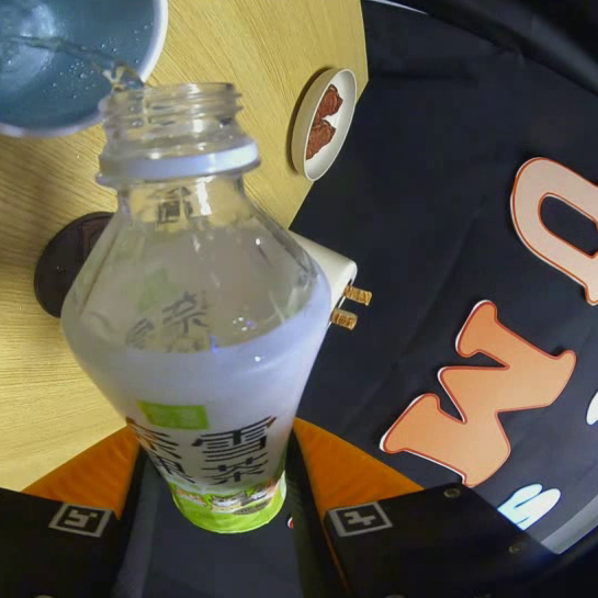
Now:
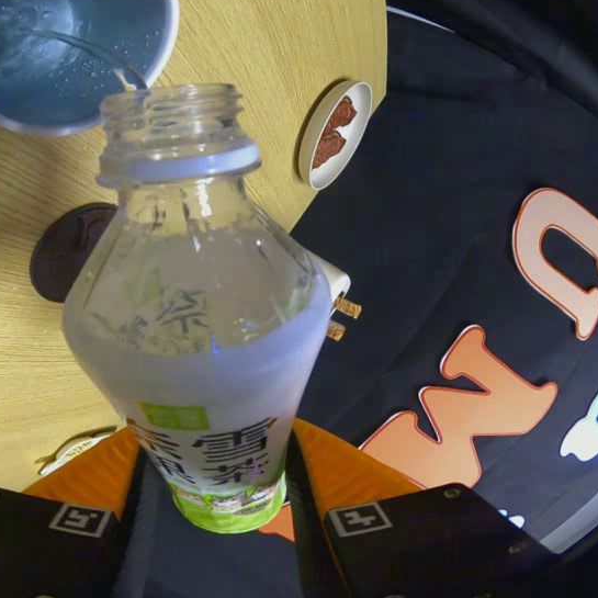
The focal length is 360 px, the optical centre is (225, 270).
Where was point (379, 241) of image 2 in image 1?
[379, 227]
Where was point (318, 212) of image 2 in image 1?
[316, 202]
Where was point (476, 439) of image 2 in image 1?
[501, 415]
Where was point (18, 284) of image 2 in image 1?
[23, 304]
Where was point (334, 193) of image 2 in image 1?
[329, 181]
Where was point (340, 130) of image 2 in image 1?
[329, 118]
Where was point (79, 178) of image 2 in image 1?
[76, 188]
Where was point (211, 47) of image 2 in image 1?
[194, 45]
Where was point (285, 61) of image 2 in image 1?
[268, 54]
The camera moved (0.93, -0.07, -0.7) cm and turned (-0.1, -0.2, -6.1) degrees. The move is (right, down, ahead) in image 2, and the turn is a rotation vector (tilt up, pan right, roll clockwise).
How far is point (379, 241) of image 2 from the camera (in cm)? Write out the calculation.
Match in image 1: (379, 227)
Lens distortion: too large to triangulate
Estimated depth ≈ 61.2 cm
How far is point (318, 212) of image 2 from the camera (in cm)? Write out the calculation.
Match in image 1: (316, 202)
Lens distortion: too large to triangulate
Estimated depth ≈ 66.4 cm
